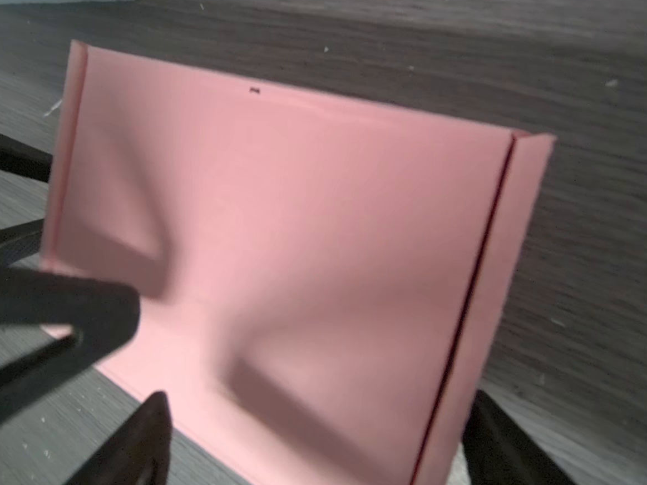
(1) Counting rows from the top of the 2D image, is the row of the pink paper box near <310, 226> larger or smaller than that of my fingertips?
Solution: smaller
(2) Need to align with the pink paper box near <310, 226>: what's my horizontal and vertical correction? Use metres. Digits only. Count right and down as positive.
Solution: -0.001, -0.039
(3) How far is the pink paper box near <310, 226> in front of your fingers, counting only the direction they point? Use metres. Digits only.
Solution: 0.019
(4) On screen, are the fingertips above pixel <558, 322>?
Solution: no
